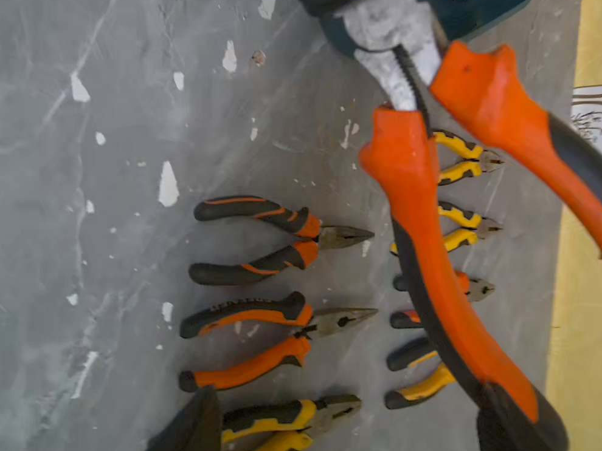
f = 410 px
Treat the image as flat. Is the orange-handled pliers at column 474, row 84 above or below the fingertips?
above

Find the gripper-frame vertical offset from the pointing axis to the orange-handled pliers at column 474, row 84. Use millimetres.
60 up

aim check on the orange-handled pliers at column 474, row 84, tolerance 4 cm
no

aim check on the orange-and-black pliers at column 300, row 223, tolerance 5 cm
no

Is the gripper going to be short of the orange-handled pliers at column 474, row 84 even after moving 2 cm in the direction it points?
yes

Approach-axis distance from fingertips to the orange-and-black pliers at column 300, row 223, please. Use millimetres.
207

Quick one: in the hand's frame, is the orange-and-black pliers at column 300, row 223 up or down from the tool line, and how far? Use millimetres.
87 down

